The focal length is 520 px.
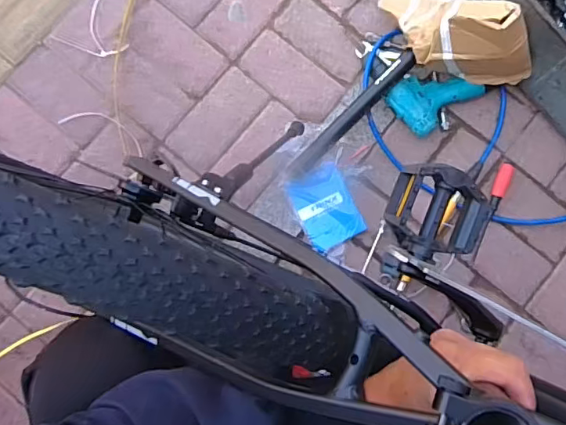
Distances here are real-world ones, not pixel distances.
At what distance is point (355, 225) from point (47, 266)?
70.4 centimetres

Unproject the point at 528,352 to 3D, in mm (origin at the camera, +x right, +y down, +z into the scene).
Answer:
(430, 246, 875)

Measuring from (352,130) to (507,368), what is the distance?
68.1cm

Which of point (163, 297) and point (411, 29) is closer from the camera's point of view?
point (163, 297)

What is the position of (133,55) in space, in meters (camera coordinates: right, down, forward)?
(-0.273, -0.290, 0.975)

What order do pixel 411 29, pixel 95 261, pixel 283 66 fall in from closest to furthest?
pixel 95 261 → pixel 411 29 → pixel 283 66

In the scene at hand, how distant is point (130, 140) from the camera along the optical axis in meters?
0.973

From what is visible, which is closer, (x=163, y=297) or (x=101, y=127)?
(x=163, y=297)

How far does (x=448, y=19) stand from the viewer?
762 millimetres

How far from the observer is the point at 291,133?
0.881 m

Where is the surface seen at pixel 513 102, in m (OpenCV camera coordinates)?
(0.428, -0.205, 0.926)

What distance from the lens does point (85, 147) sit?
0.984 metres

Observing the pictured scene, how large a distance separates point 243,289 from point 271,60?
735mm

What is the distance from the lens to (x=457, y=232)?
20.65 inches

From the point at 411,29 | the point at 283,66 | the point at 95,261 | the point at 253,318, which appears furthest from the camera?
the point at 283,66

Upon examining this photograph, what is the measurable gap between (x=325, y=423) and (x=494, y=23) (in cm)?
61.1

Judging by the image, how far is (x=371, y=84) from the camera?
90.8 cm

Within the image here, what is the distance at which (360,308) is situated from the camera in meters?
0.323

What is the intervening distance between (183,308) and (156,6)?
83.4cm

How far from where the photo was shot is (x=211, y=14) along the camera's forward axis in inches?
38.59

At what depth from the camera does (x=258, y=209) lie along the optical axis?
3.116 ft

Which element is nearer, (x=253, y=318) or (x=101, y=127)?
(x=253, y=318)

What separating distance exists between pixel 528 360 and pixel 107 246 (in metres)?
0.826
